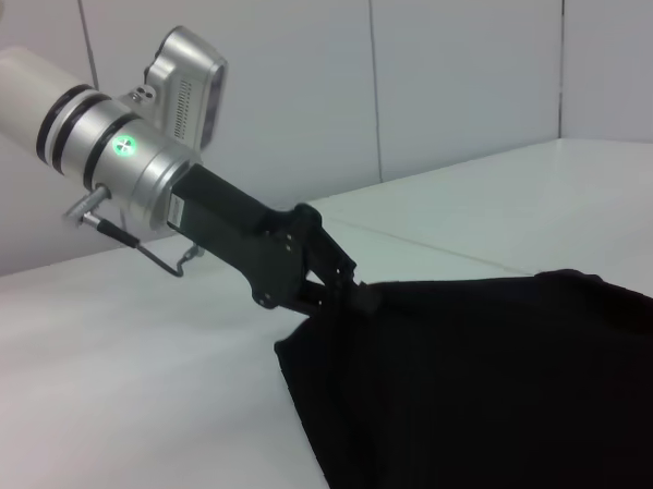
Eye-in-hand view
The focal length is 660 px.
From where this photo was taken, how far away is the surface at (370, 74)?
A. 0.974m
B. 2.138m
A
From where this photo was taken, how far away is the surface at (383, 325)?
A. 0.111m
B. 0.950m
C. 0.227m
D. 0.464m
D
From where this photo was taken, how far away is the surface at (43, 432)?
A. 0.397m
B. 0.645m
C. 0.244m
A
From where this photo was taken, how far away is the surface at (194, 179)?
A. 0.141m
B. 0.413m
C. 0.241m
B
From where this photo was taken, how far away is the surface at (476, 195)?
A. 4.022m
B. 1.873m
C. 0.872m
C
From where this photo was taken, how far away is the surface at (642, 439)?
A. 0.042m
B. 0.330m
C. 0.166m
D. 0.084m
B
